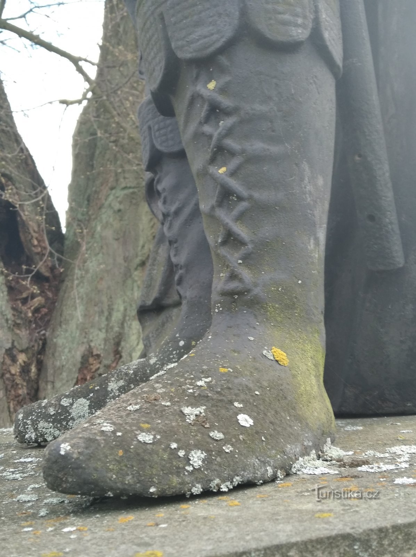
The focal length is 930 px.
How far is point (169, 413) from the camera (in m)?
0.831
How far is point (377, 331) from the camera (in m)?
1.239
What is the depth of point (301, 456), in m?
0.882
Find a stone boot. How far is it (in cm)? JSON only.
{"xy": [253, 293], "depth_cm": 97.1}
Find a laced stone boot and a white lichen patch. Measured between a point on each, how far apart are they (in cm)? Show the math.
Laced stone boot: pixel (187, 283), depth ~ 122.4 cm
White lichen patch: pixel (382, 467), depth ~ 84.5 cm
Offset across the image ~ 24.8 cm
Depth offset = 122.4 - 84.5 = 37.9 cm
Distance = sqrt(offset across the image**2 + depth offset**2) = sqrt(24.8**2 + 37.9**2) = 45.3 cm
